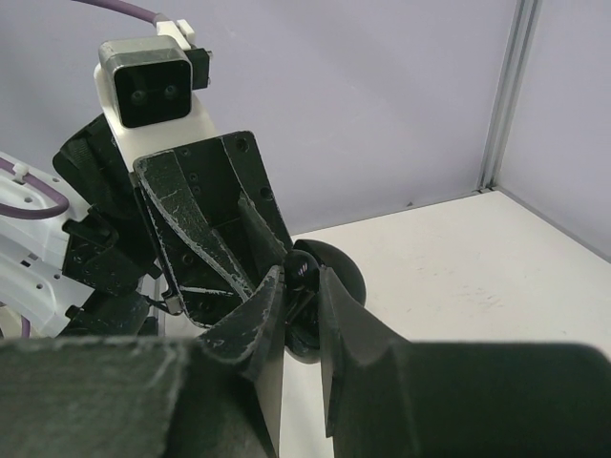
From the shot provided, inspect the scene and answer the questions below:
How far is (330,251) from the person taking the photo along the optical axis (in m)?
0.17

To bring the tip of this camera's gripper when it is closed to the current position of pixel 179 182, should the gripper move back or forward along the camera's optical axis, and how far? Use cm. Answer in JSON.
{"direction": "forward", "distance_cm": 4.9}

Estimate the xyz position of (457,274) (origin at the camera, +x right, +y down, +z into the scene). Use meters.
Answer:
(0.242, 0.068, 0.593)

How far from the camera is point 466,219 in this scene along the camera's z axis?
2.339ft

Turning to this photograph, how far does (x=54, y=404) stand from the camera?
0.03 m

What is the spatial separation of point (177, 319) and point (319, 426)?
0.27 m

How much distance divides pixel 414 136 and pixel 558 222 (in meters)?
0.32

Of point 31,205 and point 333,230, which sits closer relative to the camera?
point 31,205

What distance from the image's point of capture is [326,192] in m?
0.77

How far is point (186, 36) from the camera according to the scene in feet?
0.71

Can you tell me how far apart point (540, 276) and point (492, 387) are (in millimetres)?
652

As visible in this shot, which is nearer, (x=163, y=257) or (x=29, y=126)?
(x=163, y=257)

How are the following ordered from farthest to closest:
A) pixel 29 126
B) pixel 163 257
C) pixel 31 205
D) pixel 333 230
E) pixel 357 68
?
pixel 333 230 → pixel 357 68 → pixel 29 126 → pixel 31 205 → pixel 163 257

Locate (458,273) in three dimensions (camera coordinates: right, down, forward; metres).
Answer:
(0.244, 0.067, 0.595)

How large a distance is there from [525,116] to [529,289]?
1.209 ft

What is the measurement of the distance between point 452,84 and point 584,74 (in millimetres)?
208

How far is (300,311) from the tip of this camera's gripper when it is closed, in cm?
1.6

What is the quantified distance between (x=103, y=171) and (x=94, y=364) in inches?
10.55

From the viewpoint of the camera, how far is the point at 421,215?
73.5 cm

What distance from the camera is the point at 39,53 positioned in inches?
19.99

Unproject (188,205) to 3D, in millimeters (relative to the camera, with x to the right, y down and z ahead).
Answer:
(-63, -14, 196)

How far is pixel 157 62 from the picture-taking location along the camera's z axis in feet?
0.62

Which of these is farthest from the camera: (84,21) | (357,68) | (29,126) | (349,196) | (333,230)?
(349,196)

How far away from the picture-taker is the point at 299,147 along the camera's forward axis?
701 millimetres

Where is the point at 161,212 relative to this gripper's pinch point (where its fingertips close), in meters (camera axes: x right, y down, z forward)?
(-0.074, -0.028, 0.042)

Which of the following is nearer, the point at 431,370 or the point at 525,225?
the point at 431,370

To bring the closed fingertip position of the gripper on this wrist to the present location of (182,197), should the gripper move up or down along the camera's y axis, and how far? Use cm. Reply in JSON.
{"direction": "up", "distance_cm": 3.6}
